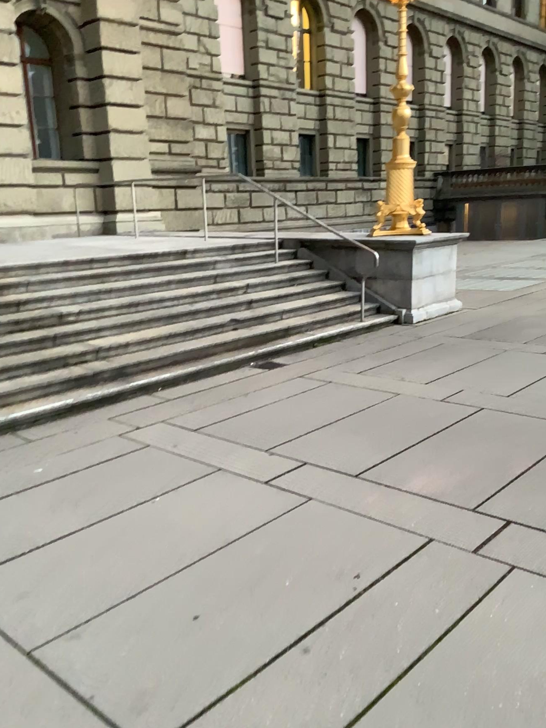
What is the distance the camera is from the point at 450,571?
2885 mm

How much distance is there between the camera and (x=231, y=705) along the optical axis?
2.16m

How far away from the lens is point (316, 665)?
7.67 feet

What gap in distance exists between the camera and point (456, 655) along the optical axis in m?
2.35

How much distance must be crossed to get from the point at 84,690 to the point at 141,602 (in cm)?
52

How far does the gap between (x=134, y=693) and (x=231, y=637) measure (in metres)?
0.42

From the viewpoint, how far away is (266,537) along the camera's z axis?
10.7 ft

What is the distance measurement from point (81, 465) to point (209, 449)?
0.85 m

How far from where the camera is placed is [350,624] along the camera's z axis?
2.55 meters

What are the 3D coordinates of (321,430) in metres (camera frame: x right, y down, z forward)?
(0.36, 0.49, 4.81)

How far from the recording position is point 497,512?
344 centimetres

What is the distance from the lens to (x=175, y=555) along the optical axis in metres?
3.14

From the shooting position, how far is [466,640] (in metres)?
2.42

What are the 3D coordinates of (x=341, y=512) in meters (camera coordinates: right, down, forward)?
(0.36, 0.79, 3.52)

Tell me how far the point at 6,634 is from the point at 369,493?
1.98 metres

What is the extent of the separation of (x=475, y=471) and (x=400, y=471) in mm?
443

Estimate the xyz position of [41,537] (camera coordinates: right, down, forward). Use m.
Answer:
(-1.18, 0.88, 3.38)
